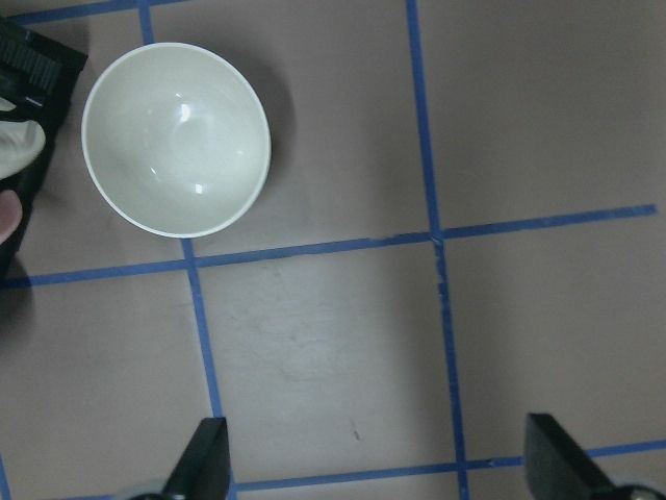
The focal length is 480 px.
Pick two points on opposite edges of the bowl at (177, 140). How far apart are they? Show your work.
Physical size ≈ 15.2 cm
Edges: (175, 43), (175, 236)
Size in pixels = 236 − 43 = 193 px
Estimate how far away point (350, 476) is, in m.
0.499
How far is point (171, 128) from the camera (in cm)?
44.8
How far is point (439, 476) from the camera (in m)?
0.497
